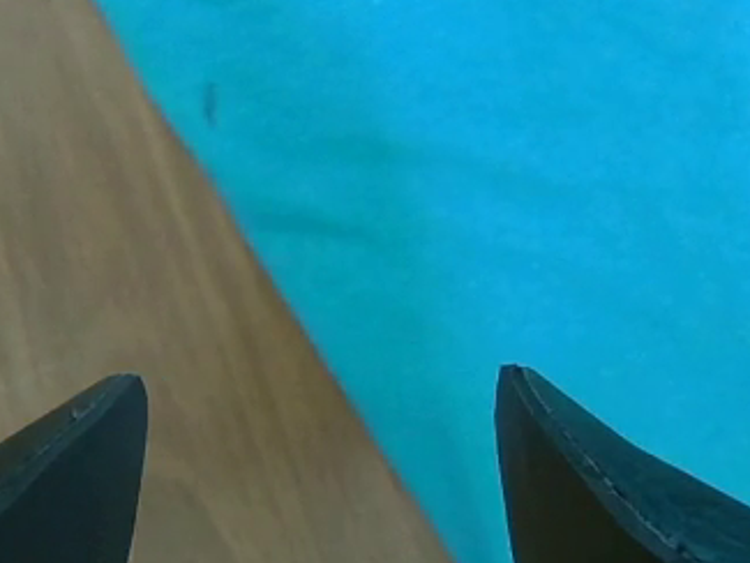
The horizontal offset in the image from the tool tip to the cloth seen at x=631, y=56 is 3.0 inches to the right.
